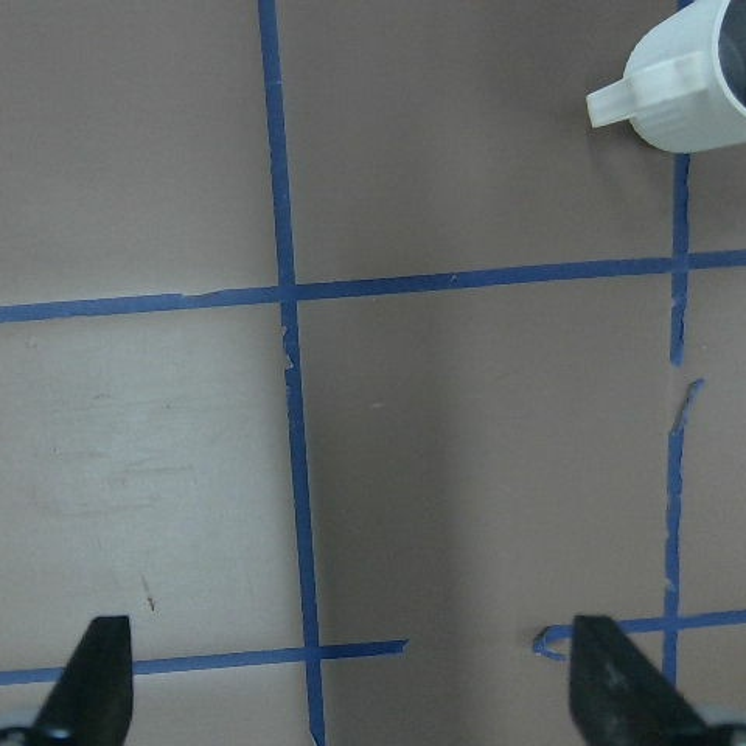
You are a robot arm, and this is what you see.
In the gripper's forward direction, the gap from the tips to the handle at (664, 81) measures 20.5 centimetres.
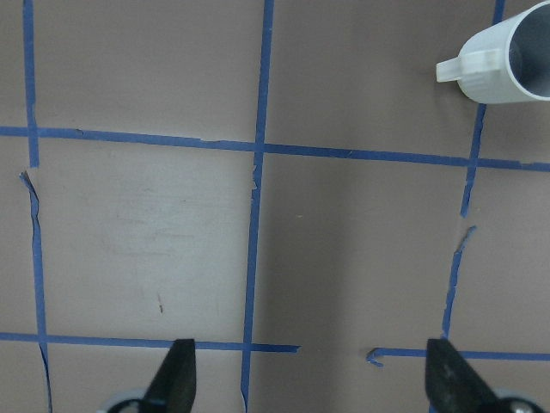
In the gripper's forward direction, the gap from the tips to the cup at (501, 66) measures 20.2 centimetres.
